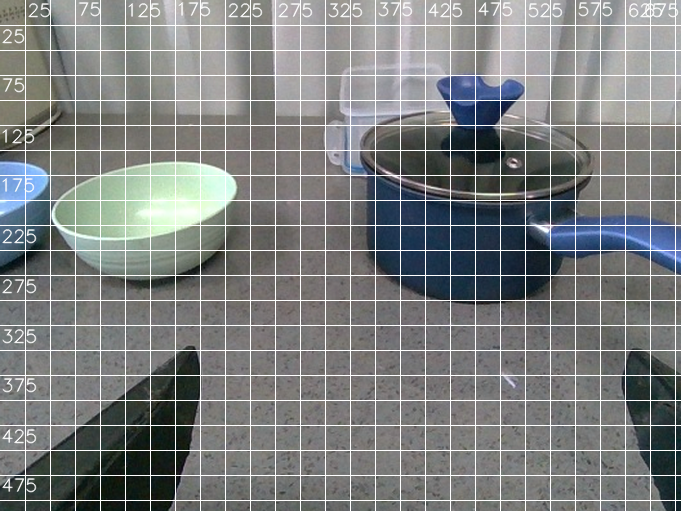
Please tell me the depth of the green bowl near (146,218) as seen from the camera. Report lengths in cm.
Around 43.8 cm

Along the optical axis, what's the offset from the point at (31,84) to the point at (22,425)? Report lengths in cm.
Around -40.1 cm

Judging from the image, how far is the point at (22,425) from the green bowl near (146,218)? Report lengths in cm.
Around 19.9 cm

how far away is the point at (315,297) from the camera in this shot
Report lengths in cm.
Around 36.9 cm

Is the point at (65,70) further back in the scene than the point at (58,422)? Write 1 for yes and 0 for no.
1

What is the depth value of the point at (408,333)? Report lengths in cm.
Around 33.3 cm

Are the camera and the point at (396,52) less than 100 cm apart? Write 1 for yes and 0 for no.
1

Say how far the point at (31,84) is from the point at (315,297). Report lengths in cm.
Around 56.0 cm

